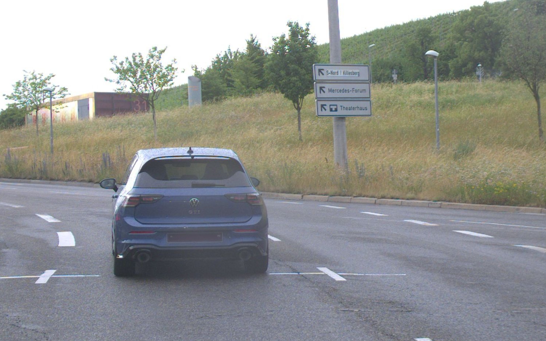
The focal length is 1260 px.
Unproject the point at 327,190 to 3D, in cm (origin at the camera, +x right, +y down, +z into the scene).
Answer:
(146, 54, 3407)

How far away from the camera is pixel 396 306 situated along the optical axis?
456 inches

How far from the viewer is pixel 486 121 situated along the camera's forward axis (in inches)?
2127

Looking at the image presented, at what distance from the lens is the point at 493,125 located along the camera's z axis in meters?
52.8

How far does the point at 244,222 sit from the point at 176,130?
54.9 metres

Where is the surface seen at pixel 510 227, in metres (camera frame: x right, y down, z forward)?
(4.26, 1.02, 22.50)

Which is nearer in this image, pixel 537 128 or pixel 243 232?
pixel 243 232

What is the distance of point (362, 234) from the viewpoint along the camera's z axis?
2039 centimetres

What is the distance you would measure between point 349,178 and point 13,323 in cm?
2420

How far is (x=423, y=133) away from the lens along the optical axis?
173 feet

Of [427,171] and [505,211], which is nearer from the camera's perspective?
[505,211]

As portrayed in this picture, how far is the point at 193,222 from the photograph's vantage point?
13146 mm

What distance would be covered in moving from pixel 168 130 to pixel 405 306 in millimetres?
54506

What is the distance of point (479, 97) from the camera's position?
63.8 m

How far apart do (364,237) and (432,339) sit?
34.3 feet

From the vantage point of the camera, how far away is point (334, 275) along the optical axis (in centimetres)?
1453

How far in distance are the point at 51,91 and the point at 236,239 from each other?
6365cm

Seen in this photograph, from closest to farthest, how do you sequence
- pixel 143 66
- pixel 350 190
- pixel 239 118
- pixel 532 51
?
pixel 350 190 < pixel 532 51 < pixel 143 66 < pixel 239 118

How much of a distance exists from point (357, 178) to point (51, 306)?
71.1ft

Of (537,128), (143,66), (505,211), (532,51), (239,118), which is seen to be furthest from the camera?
(239,118)

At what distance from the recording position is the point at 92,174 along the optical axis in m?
46.9

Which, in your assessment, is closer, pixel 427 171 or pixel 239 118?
pixel 427 171

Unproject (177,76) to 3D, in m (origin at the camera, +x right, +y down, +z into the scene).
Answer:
(-4.87, -4.80, 64.33)
